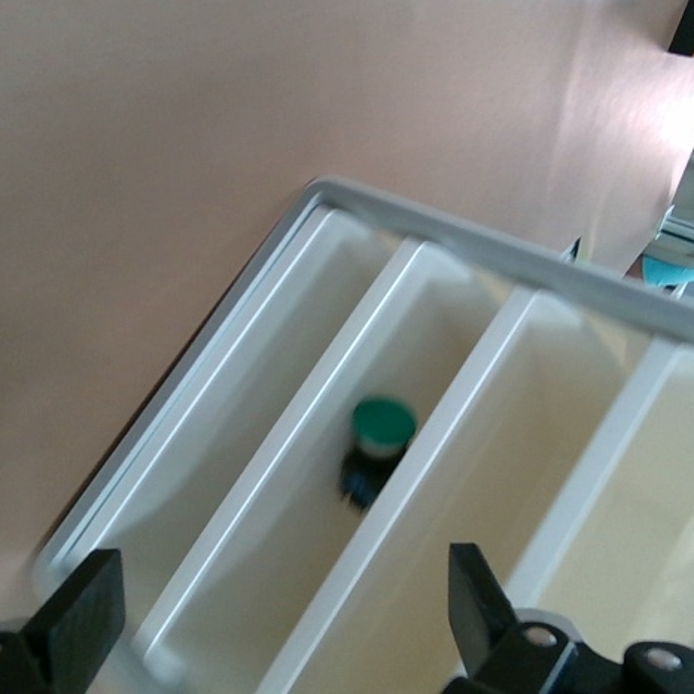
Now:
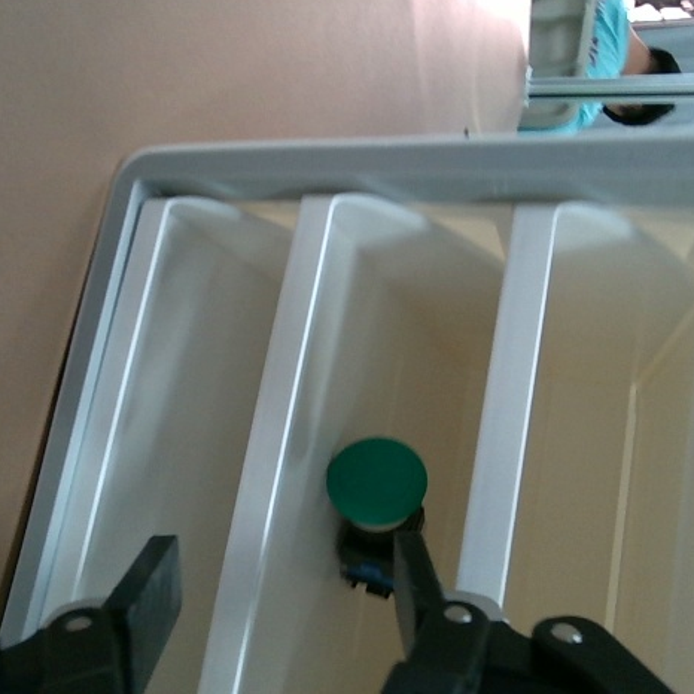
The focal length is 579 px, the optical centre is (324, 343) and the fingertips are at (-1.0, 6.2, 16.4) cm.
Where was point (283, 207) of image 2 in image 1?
[395, 239]
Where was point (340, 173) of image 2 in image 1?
[439, 233]
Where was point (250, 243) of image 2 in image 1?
[367, 253]
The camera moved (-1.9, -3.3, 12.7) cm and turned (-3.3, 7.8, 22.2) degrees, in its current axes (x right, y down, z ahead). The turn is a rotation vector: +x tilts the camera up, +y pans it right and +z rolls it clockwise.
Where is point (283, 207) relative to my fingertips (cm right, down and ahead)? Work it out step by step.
Same point in image 1: (395, 239)
Lens distortion: small, but the point shifts too little to triangulate reliably
Depth by eye ≈ 21.1 cm
Right of the camera = (x - centre x) · depth / focal length = (283 - 324) · 21.1 / 579 = -1.5 cm
Down from the camera = (y - centre y) · depth / focal length = (207 - 343) · 21.1 / 579 = -5.0 cm
Offset = (right, down, depth) - fingertips = (-1.5, -5.0, 21.1) - (-1.0, 6.2, 16.4) = (-0.5, -11.2, 4.7) cm
Would the fingertips close on that exact spot? no
